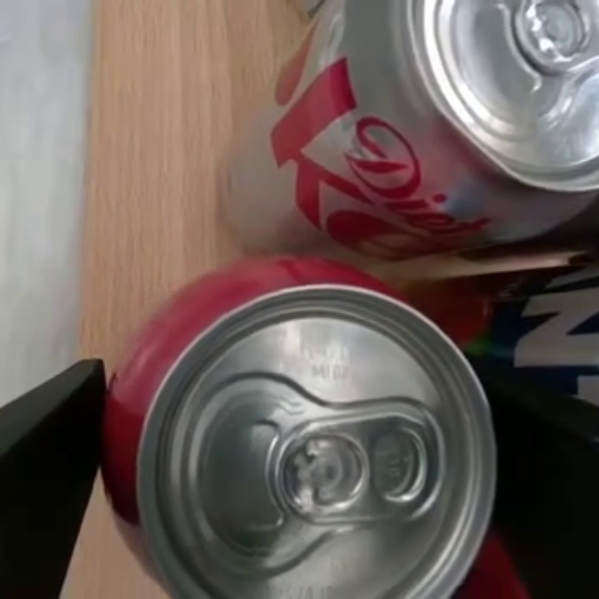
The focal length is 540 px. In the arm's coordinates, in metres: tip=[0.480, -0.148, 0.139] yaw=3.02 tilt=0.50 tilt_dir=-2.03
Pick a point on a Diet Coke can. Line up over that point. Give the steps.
Diet Coke can: pixel (476, 115)
Where the gripper would land: (278, 392)
Offset right in the image ≈ 0.027 m
Offset up in the image ≈ 0.049 m
Image right, in the arm's axes = (cos(yaw), sin(yaw)) = (cos(3.02), sin(3.02)) = (-0.993, 0.121)
Image up, in the arm's axes = (-sin(yaw), cos(yaw)) = (-0.121, -0.993)
Move = offset right × image right + offset up × image up = 0.027 × (-0.993, 0.121) + 0.049 × (-0.121, -0.993) = (-0.033, -0.045) m
New position = tip + move = (0.480, -0.148) + (-0.033, -0.045) = (0.447, -0.193) m
Distance to move = √((-0.033)² + (-0.045)²) = 0.056 m
Already lined up (within 0.02 m)? 0.056 ≥ 0.02, so no
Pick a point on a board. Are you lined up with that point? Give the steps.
Board: pixel (152, 183)
Where the gripper would land: (278, 392)
Offset right in the image ≈ -0.023 m
Offset up in the image ≈ 0.071 m
Image right, in the arm's axes = (cos(yaw), sin(yaw)) = (cos(3.02), sin(3.02)) = (-0.993, 0.121)
Image up, in the arm's axes = (-sin(yaw), cos(yaw)) = (-0.121, -0.993)
Move = offset right × image right + offset up × image up = -0.023 × (-0.993, 0.121) + 0.071 × (-0.121, -0.993) = (0.014, -0.073) m
New position = tip + move = (0.480, -0.148) + (0.014, -0.073) = (0.494, -0.221) m
Distance to move = √(0.014² + (-0.073)²) = 0.074 m
Lined up (within 0.02 m)? 0.074 ≥ 0.02, so no
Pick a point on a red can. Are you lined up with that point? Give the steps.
Red can: pixel (301, 450)
Where the gripper would land: (278, 392)
Offset right in the image ≈ -0.004 m
Offset up in the image ≈ -0.008 m
Image right, in the arm's axes = (cos(yaw), sin(yaw)) = (cos(3.02), sin(3.02)) = (-0.993, 0.121)
Image up, in the arm's axes = (-sin(yaw), cos(yaw)) = (-0.121, -0.993)
Move = offset right × image right + offset up × image up = -0.004 × (-0.993, 0.121) + (-0.008) × (-0.121, -0.993) = (0.005, 0.007) m
New position = tip + move = (0.480, -0.148) + (0.005, 0.007) = (0.485, -0.141) m
Distance to move = √(0.005² + 0.007²) = 0.009 m
Lined up (within 0.02 m)? 0.009 < 0.02, so yes
